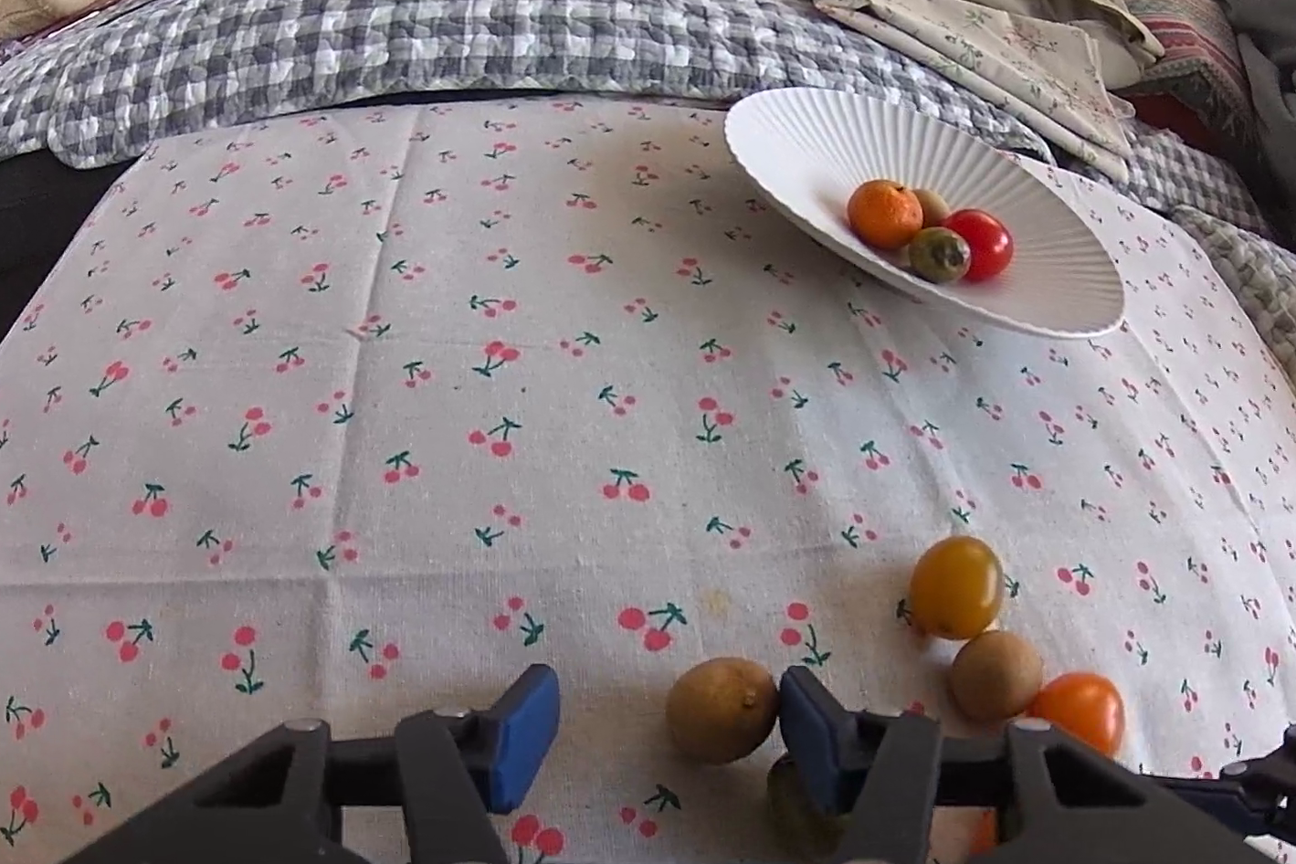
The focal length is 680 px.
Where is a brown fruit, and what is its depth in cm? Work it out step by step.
Pixel: (721, 711)
Endpoints: (722, 658), (722, 763)
Size in pixels = 763 - 658 = 105 px
Physical size ≈ 2.5 cm
Distance from the camera = focal length * physical size / size in pixels = 680 * 2.5 / 105 = 16.2 cm
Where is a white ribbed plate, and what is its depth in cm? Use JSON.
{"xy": [807, 147], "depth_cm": 31.3}
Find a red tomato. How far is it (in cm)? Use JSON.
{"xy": [990, 241], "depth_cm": 28.2}
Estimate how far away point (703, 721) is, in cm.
14.9
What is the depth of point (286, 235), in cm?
24.5
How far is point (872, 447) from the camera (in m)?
0.23
